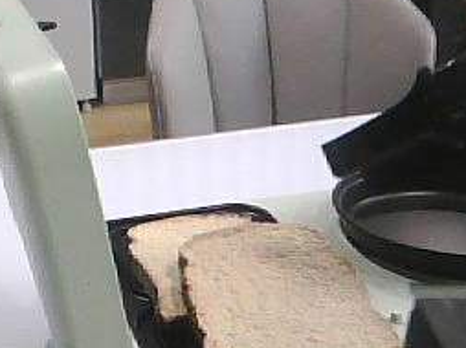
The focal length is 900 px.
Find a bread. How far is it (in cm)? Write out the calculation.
Pixel: (279, 304)
Edges: (195, 321), (366, 296)
Size in pixels = √((366 − 195)² + (321 − 296)²) = 173 px
Real size ≈ 9.7 cm
Depth = focal length × real size ÷ size in pixels = 900 × 9.7 ÷ 173 = 50.5 cm
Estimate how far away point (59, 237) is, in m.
0.371
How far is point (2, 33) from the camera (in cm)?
43.5
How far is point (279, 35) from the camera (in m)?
1.512
